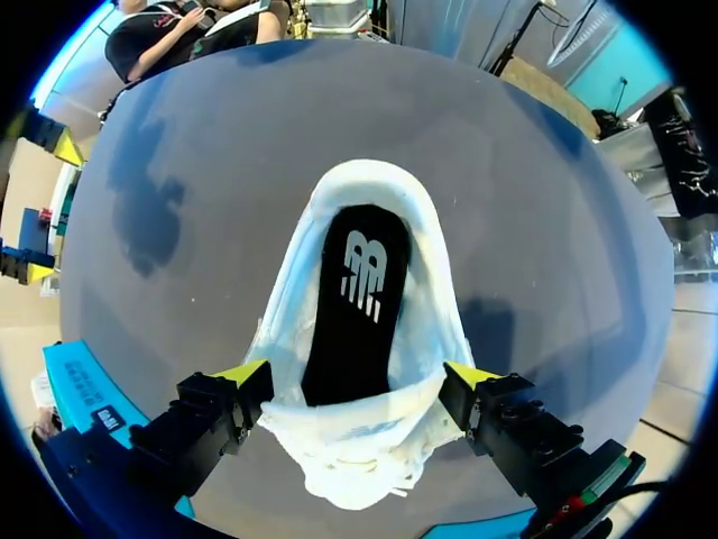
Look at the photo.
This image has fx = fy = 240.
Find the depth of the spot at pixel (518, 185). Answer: roughly 19.6 centimetres
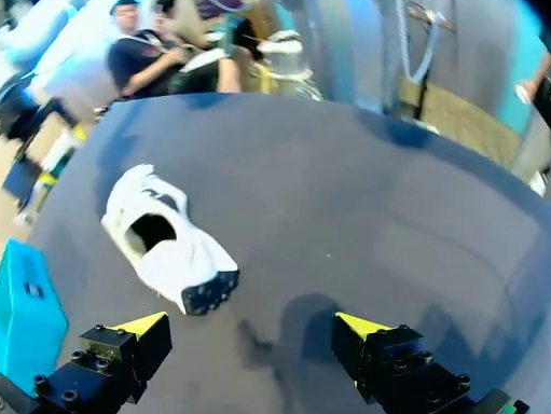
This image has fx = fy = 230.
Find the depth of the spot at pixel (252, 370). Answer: roughly 20.4 centimetres
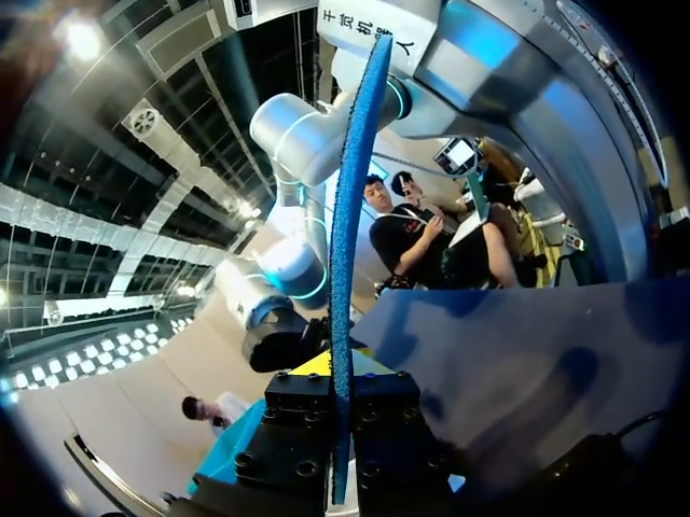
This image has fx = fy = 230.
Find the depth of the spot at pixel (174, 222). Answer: roughly 433.6 centimetres
